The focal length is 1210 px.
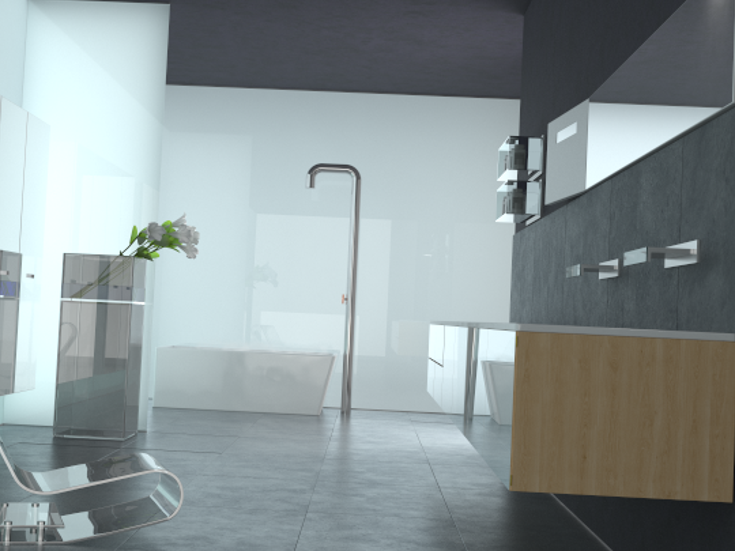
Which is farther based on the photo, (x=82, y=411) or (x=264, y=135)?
(x=264, y=135)

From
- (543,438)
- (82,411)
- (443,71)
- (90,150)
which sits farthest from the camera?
(443,71)

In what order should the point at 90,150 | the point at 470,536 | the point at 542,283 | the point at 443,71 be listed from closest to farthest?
the point at 470,536, the point at 542,283, the point at 90,150, the point at 443,71

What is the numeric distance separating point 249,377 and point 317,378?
2.43 ft

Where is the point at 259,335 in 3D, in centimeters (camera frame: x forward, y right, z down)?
(1432, -129, 71)

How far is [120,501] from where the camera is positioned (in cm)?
667

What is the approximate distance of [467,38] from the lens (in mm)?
11515

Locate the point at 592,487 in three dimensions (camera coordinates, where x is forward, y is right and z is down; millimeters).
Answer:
(4028, 744, 702)

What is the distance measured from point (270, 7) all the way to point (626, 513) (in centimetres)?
642

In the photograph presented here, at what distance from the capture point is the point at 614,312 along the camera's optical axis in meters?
6.03

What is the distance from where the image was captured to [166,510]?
5641mm

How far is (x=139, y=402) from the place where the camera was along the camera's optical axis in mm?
10459

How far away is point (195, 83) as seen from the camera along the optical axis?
1436 centimetres

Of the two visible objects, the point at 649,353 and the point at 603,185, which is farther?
the point at 603,185

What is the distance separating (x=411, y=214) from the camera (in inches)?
565

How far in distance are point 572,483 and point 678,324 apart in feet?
3.48

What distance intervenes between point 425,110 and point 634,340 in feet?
34.8

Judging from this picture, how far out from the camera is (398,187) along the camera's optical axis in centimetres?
1438

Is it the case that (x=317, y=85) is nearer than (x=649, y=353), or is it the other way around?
(x=649, y=353)

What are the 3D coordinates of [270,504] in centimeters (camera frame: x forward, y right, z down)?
(684, -55, 130)

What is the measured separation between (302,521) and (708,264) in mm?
2806

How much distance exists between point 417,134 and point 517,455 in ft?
34.8

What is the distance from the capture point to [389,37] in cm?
1159
